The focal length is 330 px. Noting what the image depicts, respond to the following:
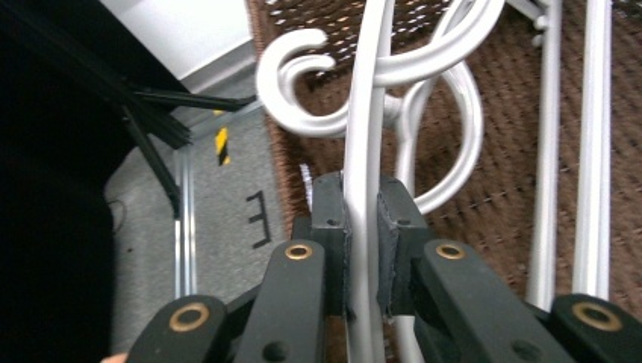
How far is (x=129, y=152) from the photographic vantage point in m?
1.26

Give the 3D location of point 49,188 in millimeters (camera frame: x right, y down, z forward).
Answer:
(-864, 22, 1033)

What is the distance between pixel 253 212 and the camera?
42.90 inches

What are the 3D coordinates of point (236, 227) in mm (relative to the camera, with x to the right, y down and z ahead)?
(-280, 154, 1087)

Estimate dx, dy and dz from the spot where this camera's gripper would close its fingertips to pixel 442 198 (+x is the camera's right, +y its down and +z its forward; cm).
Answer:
(6.3, 0.3, 8.4)

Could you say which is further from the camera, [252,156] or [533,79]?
[252,156]

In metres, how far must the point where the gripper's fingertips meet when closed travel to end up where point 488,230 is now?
0.15

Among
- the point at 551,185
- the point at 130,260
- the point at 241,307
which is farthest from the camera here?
the point at 130,260

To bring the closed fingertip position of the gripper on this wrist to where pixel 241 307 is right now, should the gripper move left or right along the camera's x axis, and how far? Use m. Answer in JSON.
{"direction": "left", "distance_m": 0.026}

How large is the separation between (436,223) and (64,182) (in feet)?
4.14

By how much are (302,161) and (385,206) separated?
117 mm

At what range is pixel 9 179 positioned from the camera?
3.061 ft

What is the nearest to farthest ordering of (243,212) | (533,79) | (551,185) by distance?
(551,185)
(533,79)
(243,212)

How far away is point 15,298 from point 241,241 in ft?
2.01

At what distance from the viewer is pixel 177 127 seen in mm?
1319

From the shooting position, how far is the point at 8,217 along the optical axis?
0.91 metres

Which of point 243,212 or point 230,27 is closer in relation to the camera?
point 243,212

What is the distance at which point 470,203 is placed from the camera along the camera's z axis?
234 millimetres

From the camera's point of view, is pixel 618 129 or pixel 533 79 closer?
pixel 618 129

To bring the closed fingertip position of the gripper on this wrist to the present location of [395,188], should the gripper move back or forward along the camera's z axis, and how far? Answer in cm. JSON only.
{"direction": "back", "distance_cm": 1.7}

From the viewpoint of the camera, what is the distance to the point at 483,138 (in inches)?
9.90

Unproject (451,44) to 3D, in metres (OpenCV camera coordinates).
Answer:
(0.039, -0.041, 0.097)

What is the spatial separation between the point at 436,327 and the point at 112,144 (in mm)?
1368

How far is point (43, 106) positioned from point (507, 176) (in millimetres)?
1227

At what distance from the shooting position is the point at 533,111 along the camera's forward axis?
0.805 feet

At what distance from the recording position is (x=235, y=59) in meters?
1.46

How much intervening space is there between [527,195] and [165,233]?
47.88 inches
